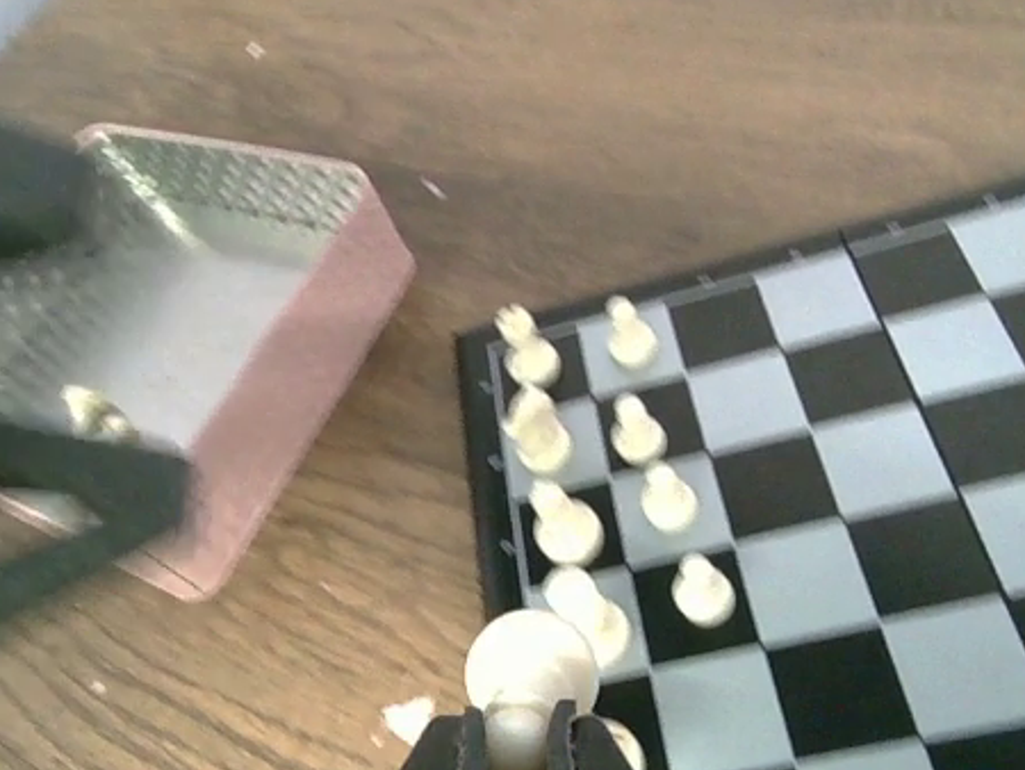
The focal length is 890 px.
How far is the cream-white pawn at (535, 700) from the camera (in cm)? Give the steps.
Physical size ~ 1.4 cm
Endpoints: (470, 700), (595, 700)
Apparent size = 595 - 470 = 125 px
Distance from the camera = focal length * physical size / apparent size = 890 * 1.4 / 125 = 10.0 cm
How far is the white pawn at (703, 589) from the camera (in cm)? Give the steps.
Physical size ~ 1.6 cm
Endpoints: (681, 612), (721, 572)
Apparent size = sqrt((721 - 681)**2 + (612 - 572)**2) = 57 px
Distance from the camera = focal length * physical size / apparent size = 890 * 1.6 / 57 = 25.0 cm
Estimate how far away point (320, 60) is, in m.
0.479
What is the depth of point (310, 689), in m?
0.295
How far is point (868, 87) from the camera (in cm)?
35.8
